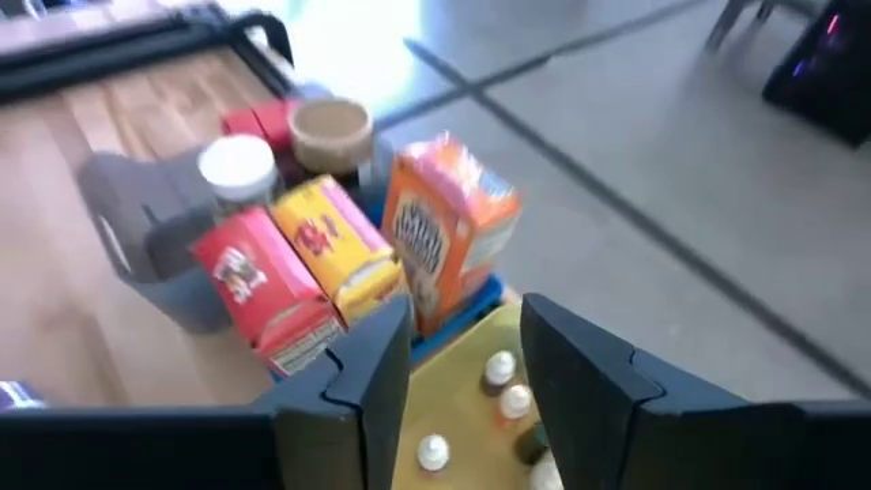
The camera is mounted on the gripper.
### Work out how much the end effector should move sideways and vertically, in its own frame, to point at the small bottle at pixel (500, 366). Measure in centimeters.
right by 3.2 cm, down by 11.5 cm

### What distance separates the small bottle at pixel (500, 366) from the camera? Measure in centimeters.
27.8 cm

